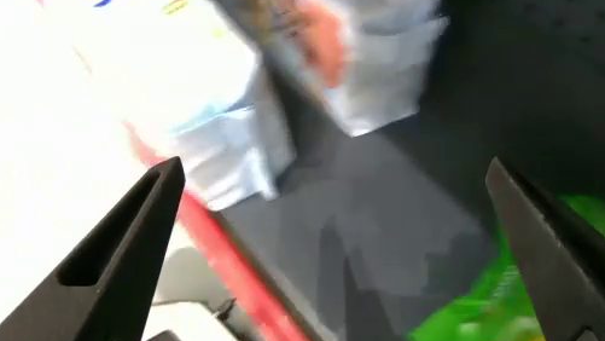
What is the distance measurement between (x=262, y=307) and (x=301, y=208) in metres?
0.07

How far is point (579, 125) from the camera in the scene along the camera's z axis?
29.5 centimetres

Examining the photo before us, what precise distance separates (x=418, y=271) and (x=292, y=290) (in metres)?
0.08

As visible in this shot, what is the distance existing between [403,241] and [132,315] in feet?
0.69

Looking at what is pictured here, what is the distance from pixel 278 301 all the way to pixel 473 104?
8.30 inches

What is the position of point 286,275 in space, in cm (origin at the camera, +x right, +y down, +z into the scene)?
(-1.1, 7.1, 26.4)

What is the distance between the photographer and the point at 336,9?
212mm

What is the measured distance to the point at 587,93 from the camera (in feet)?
1.00

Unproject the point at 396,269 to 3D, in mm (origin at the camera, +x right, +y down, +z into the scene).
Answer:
(62, 65, 259)

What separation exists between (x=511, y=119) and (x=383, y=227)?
0.14m

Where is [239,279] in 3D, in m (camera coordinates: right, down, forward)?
(-0.044, 0.078, 0.277)

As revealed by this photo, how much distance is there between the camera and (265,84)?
0.23 metres

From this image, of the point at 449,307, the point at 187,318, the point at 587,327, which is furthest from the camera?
the point at 187,318

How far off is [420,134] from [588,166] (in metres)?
0.12

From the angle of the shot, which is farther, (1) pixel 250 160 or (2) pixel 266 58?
(2) pixel 266 58

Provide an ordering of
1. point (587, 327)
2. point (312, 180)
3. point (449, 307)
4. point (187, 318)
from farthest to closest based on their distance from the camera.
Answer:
point (187, 318) → point (312, 180) → point (449, 307) → point (587, 327)

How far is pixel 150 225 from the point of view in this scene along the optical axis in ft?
0.32

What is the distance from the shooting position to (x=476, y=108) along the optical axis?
30.7 cm

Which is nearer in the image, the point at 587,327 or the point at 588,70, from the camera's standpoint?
the point at 587,327

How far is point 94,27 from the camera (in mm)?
239

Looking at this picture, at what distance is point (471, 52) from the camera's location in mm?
331

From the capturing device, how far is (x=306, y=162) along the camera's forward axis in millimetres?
297
